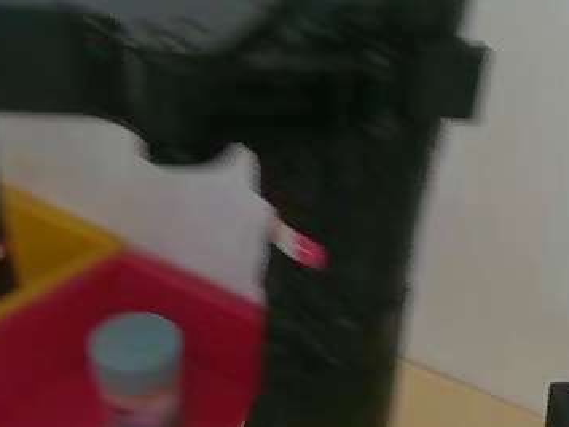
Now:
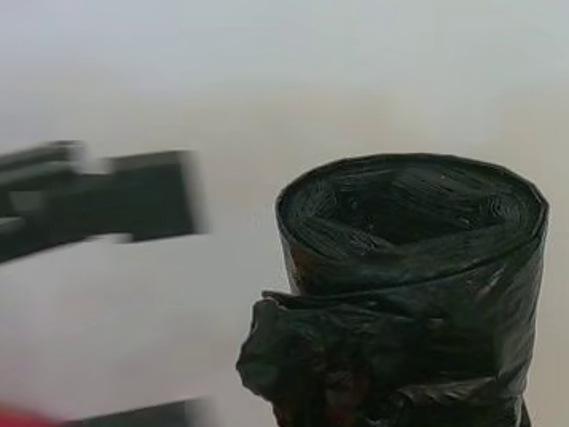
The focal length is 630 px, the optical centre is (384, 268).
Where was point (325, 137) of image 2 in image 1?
[487, 40]
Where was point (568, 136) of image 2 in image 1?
out of view
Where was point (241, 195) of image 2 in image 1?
hidden
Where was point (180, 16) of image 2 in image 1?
out of view
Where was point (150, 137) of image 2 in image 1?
hidden
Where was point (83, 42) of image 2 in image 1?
out of view
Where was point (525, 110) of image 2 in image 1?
out of view
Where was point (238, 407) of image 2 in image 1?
hidden
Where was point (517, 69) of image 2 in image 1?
out of view
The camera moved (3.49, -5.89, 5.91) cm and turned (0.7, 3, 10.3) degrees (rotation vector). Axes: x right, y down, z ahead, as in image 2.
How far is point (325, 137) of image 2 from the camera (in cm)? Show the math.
In image 1: (487, 40)
Lens distortion: small
With the camera's turn undone = (487, 40) rotated by (-0.7, -3, -10.3) degrees = (412, 38)
Shift in y = 38 - 137 = -99 px
Pixels from centre = 38 - 268 = -230 px
Depth = (focal length * move down - pixels from centre * move ahead) / shift = (630 * (-5.89) - (-230) * 5.91) / (-99) = (-3710.7 - (-1359.3)) / (-99) = -2351.4 / (-99) = 23.8 cm
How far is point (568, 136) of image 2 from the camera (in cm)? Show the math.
In image 1: out of view, so can't triangulate
Estimated depth ~ 20.9 cm
